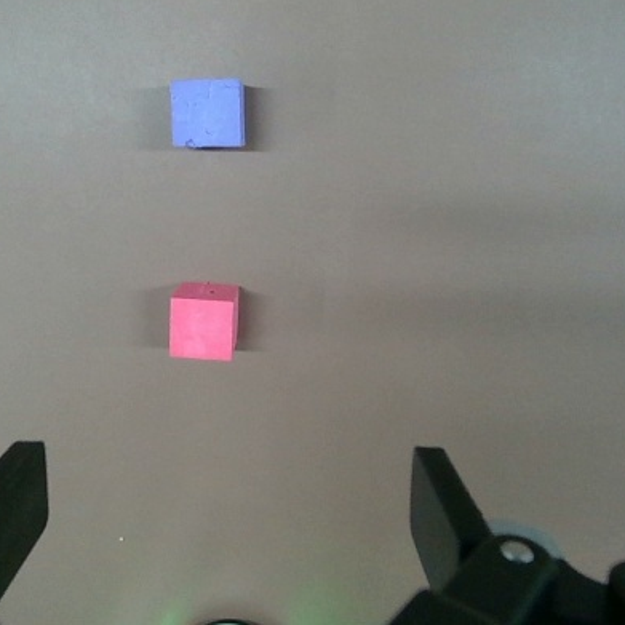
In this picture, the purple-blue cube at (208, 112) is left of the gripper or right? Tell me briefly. left
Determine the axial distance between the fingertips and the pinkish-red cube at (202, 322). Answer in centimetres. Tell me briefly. 41.8cm more.
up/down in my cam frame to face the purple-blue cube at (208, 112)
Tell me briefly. Up, in the camera frame.
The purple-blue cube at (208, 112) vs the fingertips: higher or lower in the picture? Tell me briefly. The purple-blue cube at (208, 112) is higher in the picture.
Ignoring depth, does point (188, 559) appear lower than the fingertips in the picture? Yes.
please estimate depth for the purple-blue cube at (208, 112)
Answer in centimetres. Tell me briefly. About 55.0cm.
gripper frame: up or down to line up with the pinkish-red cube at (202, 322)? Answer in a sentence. Shift down.
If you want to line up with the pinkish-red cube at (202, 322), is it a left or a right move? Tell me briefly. My answer: left.
